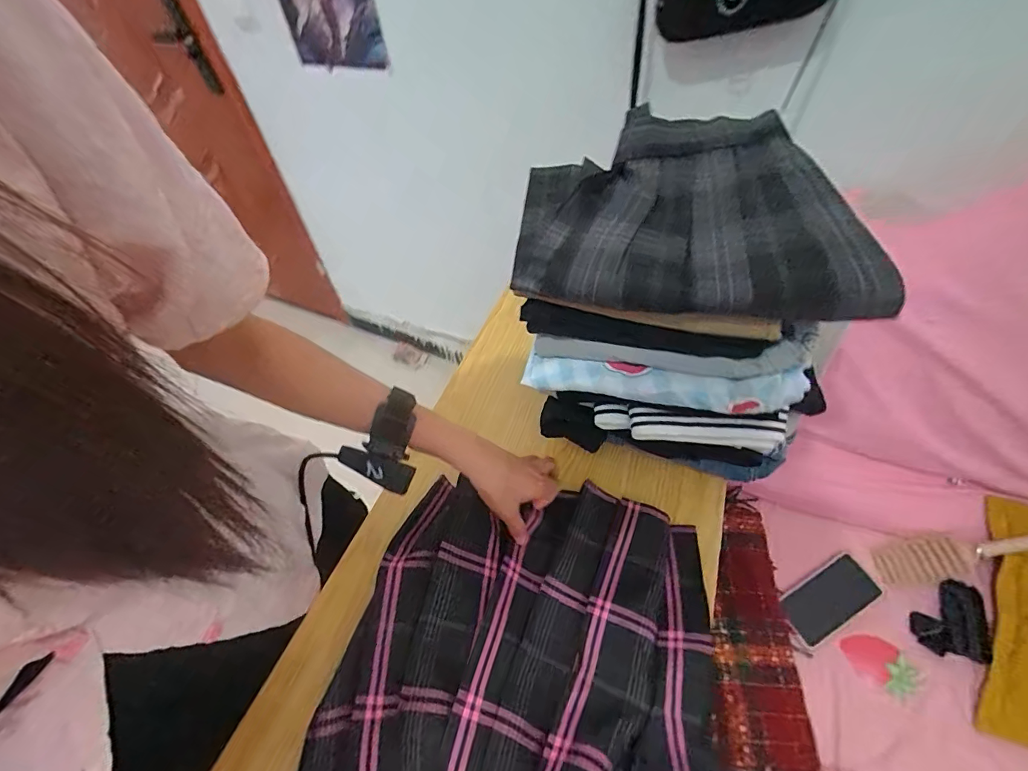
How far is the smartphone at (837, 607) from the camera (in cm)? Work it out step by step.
Edge pixels: (790, 628), (867, 571)
True size across the view ≈ 15.4 cm
Size in pixels = √((867 - 790)² + (628 - 571)²) = 96 px
Focal length ≈ 450 px
Depth = focal length · true size / size in pixels = 450 · 15.4 / 96 = 72.2 cm
